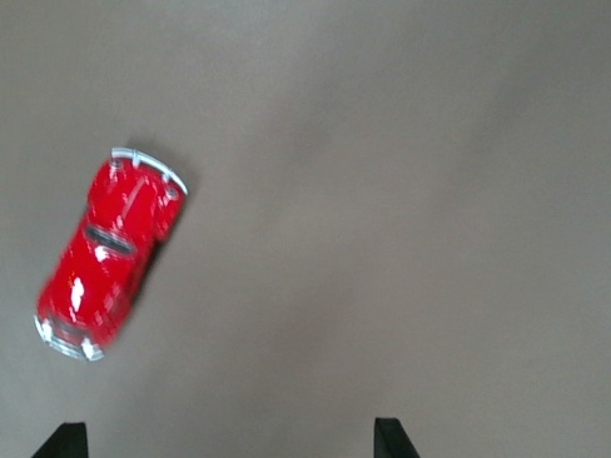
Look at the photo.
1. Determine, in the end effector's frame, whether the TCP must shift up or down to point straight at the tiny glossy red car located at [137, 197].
Up
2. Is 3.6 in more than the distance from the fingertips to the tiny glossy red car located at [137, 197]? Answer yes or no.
No
